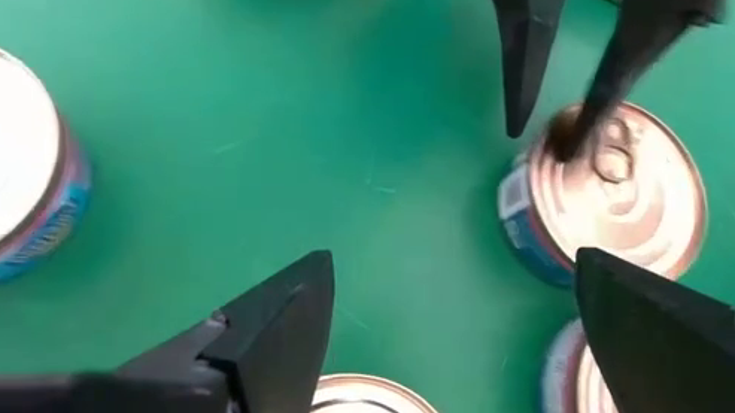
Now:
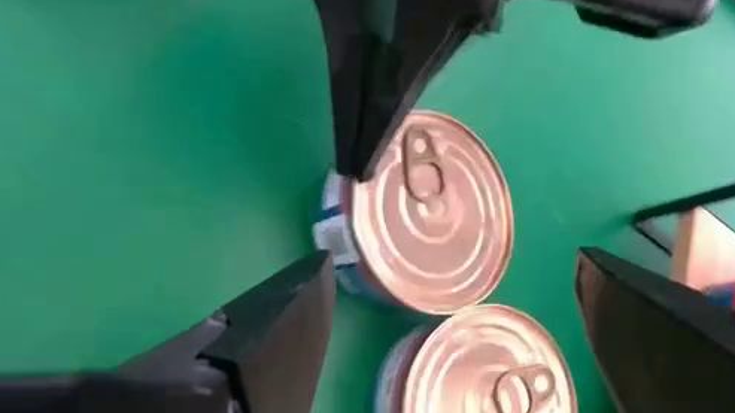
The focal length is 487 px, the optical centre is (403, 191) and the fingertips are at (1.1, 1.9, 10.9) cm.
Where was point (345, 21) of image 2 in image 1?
[515, 12]
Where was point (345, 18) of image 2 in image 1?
[515, 10]
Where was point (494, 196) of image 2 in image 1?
[683, 186]
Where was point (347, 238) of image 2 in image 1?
[529, 210]
